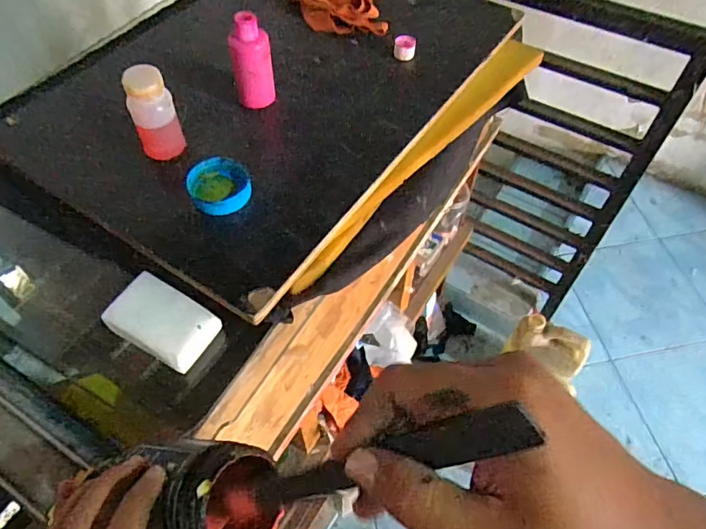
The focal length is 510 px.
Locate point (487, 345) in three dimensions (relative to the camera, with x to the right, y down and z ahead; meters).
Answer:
(0.407, 0.247, 1.547)

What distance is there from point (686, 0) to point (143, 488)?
6.205 ft

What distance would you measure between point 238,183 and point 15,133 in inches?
10.52

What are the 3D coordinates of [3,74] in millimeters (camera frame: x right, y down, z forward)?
(-1069, -583, 1564)

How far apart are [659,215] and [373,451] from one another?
77.55 inches

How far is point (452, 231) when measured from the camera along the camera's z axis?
1.230 metres

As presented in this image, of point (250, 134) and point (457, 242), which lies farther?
point (457, 242)

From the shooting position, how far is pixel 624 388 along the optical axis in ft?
4.867

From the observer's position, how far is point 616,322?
157.6 centimetres

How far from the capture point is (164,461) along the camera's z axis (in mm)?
285

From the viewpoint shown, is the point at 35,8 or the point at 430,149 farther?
the point at 35,8

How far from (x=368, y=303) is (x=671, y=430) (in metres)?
1.175

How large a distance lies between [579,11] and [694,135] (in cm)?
112.3

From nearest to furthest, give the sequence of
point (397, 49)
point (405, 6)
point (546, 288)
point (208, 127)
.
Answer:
point (208, 127), point (397, 49), point (405, 6), point (546, 288)

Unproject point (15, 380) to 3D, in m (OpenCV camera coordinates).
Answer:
(-0.291, 0.100, 0.440)

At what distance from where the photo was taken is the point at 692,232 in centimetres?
176.6

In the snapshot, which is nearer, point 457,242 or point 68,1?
point 457,242

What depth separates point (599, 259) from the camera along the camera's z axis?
162.0cm

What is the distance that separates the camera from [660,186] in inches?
71.70

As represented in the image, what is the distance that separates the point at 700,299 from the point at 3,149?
1877 millimetres

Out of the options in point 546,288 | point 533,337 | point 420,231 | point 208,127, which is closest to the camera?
point 208,127

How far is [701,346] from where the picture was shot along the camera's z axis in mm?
1556

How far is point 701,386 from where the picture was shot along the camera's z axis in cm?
149.4
